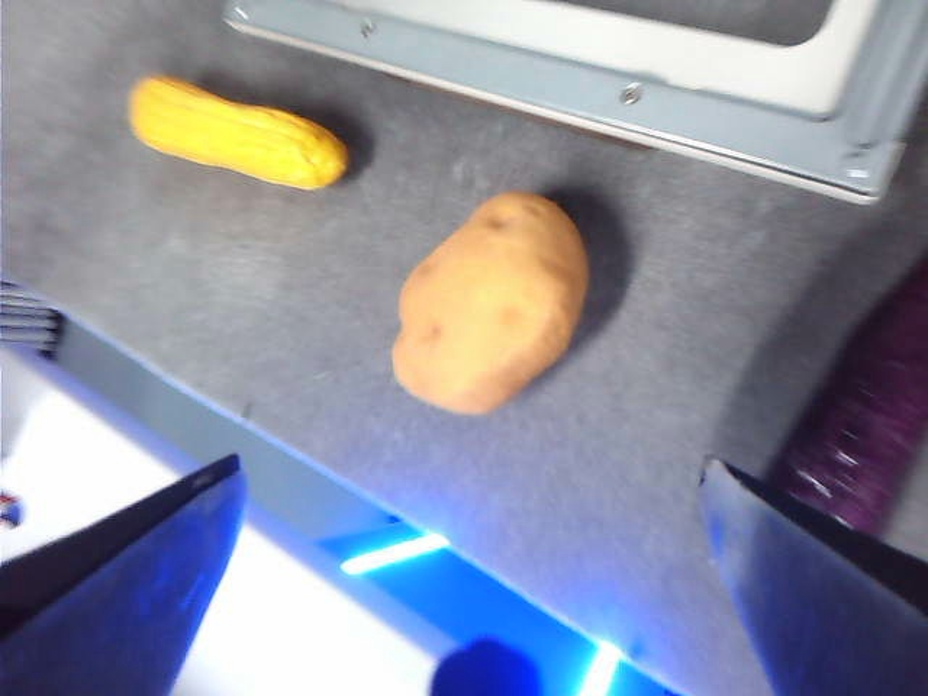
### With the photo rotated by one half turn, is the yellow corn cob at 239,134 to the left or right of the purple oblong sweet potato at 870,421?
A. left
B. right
B.

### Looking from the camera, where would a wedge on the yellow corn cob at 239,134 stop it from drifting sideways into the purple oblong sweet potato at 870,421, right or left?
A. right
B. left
A.

